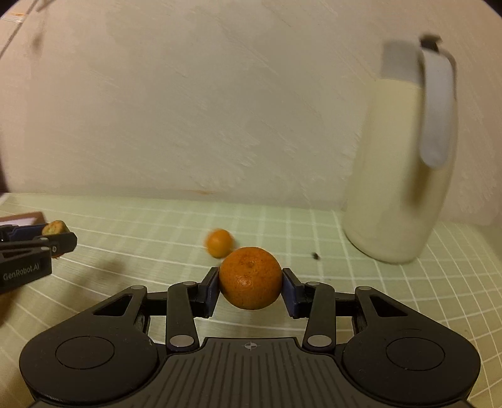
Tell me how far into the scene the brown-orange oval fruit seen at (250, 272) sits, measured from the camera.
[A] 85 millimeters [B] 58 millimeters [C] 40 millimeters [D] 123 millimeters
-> [D]
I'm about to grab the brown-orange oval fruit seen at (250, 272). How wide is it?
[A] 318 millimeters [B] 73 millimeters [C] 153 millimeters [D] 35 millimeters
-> [D]
